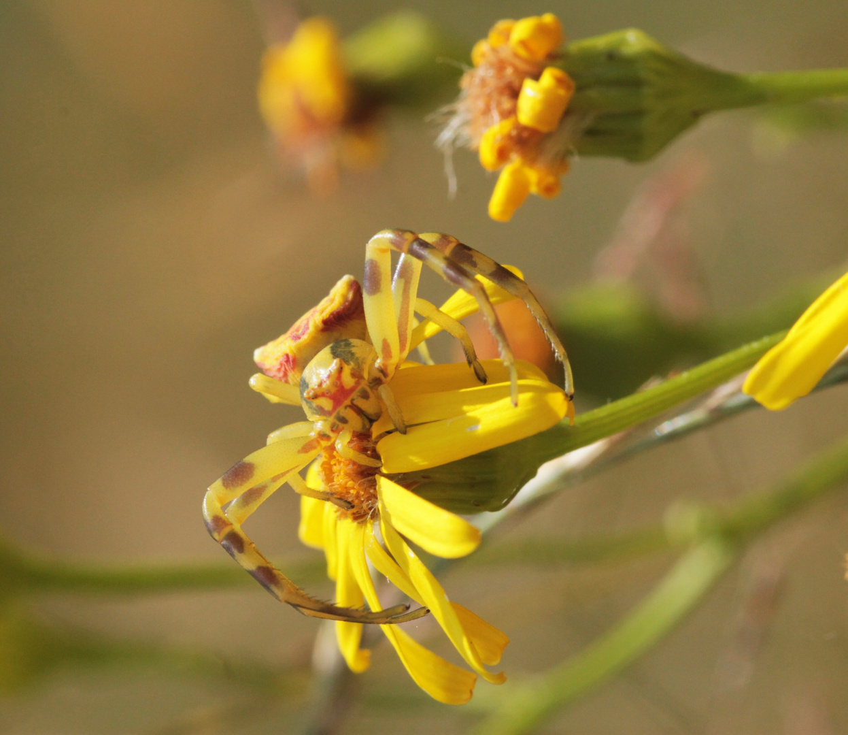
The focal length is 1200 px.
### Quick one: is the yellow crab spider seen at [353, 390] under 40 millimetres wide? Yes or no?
Yes

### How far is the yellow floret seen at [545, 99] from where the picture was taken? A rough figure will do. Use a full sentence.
The depth at the yellow floret seen at [545, 99] is 53 millimetres.

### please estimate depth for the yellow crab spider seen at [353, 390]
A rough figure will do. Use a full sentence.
The depth at the yellow crab spider seen at [353, 390] is 48 millimetres.

